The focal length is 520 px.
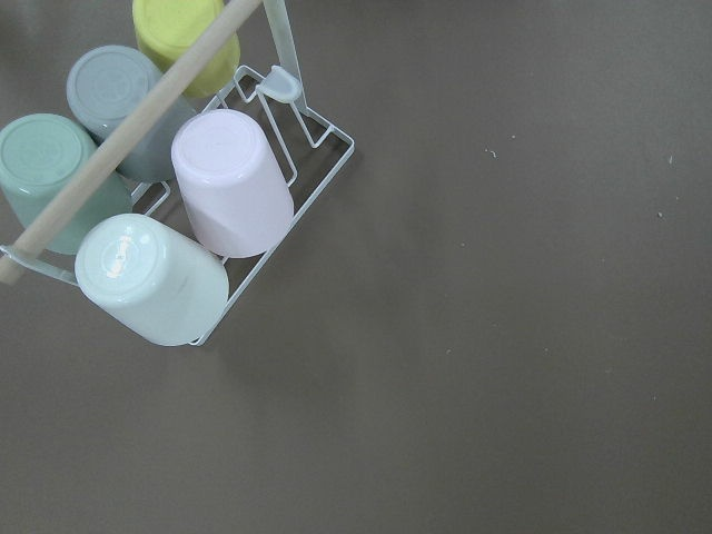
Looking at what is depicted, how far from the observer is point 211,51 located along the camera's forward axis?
315 millimetres

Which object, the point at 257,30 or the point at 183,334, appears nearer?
the point at 183,334

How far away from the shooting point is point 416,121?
1.596 feet

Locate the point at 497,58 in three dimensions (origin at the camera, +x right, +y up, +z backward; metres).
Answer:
(0.136, 0.204, -0.499)

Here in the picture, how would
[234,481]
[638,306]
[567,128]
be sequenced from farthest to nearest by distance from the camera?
1. [567,128]
2. [638,306]
3. [234,481]

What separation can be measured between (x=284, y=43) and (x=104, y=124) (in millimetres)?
145

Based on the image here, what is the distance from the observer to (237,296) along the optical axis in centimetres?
45.1

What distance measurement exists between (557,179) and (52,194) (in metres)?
0.405

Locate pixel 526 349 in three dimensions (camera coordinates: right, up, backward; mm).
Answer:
(147, -69, -447)

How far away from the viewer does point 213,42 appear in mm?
313

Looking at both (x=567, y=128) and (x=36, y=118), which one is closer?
(x=36, y=118)

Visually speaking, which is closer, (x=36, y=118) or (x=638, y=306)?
(x=36, y=118)

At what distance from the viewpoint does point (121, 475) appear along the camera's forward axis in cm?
42.4

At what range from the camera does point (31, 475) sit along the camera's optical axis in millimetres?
423

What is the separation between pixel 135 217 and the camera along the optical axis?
0.991ft

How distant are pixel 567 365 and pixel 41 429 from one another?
447 mm

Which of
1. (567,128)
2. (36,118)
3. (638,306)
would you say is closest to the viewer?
(36,118)

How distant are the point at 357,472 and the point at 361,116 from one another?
1.040 feet

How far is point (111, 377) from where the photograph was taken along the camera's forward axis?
439mm

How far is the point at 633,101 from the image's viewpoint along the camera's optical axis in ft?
1.616

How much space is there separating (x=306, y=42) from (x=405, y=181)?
0.556 ft

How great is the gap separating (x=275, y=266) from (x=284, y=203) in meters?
0.107

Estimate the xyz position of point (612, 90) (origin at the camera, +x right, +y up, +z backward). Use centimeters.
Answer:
(24.5, 17.2, -49.4)
